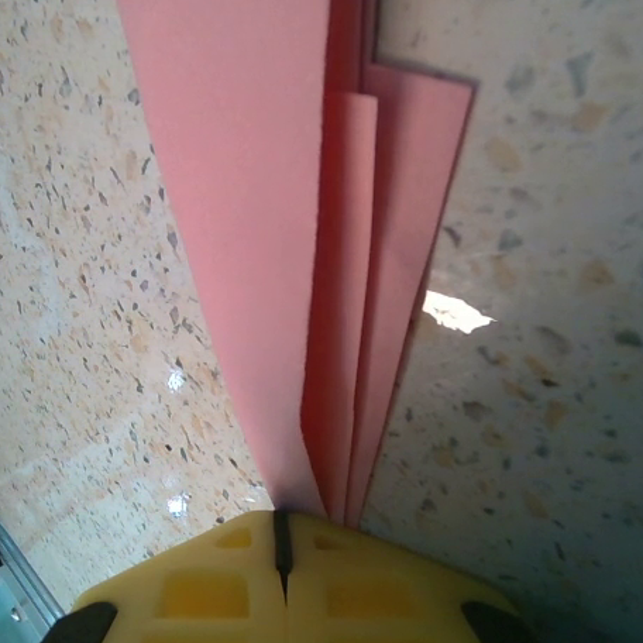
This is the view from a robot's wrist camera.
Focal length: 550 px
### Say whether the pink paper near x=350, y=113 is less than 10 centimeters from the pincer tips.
Yep

